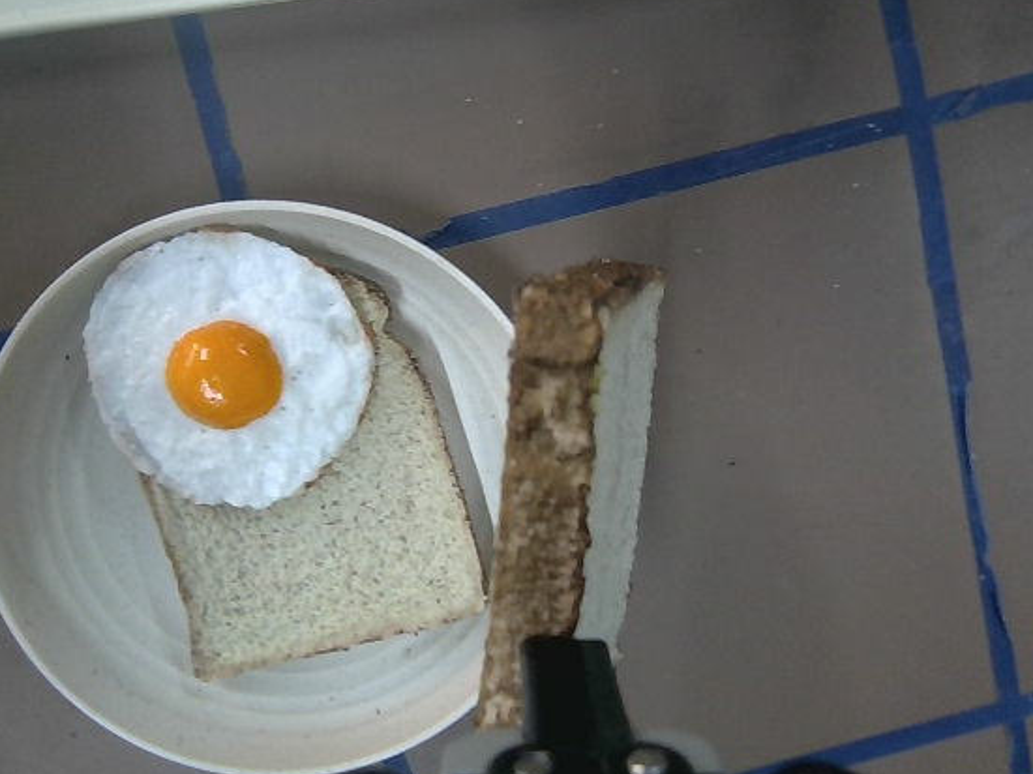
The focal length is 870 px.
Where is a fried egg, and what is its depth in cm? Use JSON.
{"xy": [233, 381], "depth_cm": 27.8}
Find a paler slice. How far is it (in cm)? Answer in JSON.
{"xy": [329, 565], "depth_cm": 30.5}
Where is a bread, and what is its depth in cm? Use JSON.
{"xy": [555, 475], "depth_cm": 15.4}
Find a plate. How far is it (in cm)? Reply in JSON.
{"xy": [21, 546], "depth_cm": 29.7}
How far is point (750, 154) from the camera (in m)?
0.313
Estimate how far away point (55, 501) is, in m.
0.303
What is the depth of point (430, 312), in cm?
30.1
